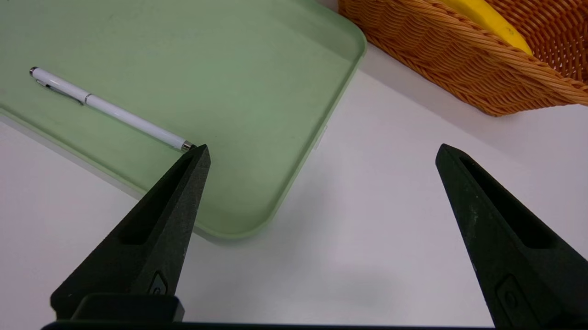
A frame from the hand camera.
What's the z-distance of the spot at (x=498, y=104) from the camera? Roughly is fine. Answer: About 31 cm from the camera.
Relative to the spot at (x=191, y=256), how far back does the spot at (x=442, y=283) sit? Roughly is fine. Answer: 3 cm farther.
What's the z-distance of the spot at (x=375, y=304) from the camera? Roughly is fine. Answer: Around 22 cm.
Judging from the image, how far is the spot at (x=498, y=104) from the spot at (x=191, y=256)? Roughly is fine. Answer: Estimated: 33 cm.
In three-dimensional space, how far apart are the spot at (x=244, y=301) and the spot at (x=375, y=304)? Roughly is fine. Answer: 10 cm or so.
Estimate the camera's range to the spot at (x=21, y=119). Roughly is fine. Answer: It's roughly 22 cm from the lens.
